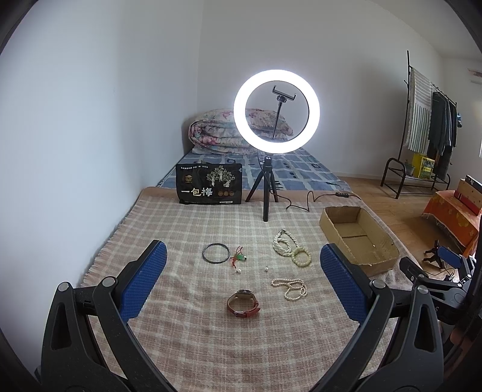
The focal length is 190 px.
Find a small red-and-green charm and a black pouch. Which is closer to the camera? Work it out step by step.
Small red-and-green charm: at (237, 258), depth ~ 43.8 cm
Black pouch: at (209, 187), depth ~ 64.5 cm
Depths: 43.8 < 64.5
Answer: small red-and-green charm
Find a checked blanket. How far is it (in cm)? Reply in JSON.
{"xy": [186, 340], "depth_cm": 23.7}
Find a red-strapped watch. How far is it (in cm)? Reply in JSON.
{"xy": [243, 304], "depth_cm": 32.2}
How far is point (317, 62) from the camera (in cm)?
139.5
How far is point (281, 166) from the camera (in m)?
1.140
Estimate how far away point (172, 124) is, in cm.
101.9
